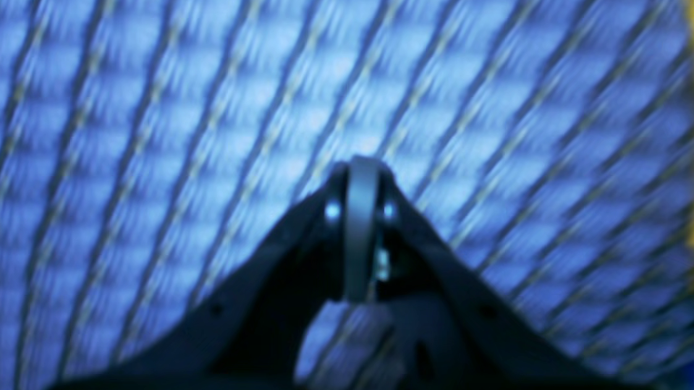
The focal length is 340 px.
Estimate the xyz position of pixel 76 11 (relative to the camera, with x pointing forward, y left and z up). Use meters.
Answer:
(0.155, 0.123, 0.083)

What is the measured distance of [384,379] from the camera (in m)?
0.204

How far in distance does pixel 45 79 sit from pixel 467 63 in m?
0.201

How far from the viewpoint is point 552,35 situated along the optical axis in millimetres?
156

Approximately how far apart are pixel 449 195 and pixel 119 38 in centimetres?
17.6

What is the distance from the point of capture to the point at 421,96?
0.164 meters

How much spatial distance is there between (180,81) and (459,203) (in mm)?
152

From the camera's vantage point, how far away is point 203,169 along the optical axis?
0.172m

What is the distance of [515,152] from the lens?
16.9cm

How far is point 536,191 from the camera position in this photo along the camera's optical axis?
17.4 centimetres

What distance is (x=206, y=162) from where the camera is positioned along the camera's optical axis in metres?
0.171

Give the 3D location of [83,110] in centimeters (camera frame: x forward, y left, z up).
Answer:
(16.6, 12.8, 4.1)

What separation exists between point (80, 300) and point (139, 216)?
6.6 cm

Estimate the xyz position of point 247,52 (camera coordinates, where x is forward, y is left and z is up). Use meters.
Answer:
(0.160, 0.047, 0.067)

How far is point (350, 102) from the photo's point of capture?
16.6 cm

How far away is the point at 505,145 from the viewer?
0.169m

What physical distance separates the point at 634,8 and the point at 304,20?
15.2cm

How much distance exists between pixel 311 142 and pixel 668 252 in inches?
8.05
